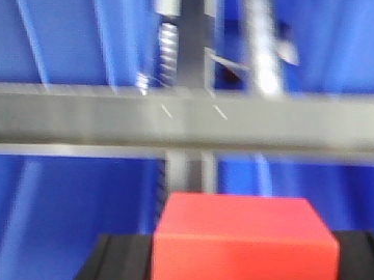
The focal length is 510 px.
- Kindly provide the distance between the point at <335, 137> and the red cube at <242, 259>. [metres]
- around 0.51 m
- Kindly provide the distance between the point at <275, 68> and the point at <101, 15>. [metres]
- around 0.21 m
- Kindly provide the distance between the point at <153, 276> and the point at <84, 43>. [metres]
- around 0.43 m
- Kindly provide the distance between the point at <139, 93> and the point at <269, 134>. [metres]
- around 0.15 m
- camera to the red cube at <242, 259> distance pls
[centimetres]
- around 10 cm
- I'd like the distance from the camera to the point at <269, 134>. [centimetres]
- around 57 cm
